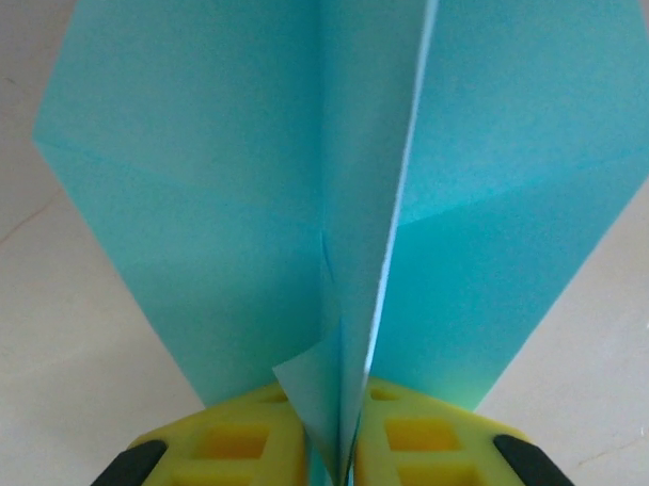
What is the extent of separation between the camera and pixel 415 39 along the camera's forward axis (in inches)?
3.25

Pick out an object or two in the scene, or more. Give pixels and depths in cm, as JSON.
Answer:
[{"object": "paper plane", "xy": [194, 176], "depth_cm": 8.5}]

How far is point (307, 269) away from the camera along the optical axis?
91 millimetres

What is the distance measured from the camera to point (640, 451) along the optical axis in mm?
116

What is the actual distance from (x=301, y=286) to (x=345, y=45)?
0.05m

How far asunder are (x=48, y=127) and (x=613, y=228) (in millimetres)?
126

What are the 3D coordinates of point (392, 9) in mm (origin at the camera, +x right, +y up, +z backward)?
(13, 45, -80)

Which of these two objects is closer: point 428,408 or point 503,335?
point 428,408

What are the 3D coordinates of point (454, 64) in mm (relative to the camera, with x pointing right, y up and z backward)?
(27, 37, -86)

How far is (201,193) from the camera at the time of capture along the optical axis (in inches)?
3.39

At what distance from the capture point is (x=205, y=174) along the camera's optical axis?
8.5 cm

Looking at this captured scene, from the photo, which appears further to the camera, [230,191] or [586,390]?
[586,390]

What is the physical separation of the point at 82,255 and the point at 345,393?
62mm

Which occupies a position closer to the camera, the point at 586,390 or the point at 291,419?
the point at 291,419

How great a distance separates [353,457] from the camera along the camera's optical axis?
67 millimetres

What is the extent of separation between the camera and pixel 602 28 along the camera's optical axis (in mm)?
86

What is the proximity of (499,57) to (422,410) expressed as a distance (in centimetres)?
7.2

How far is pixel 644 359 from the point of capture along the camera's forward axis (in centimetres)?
10.9
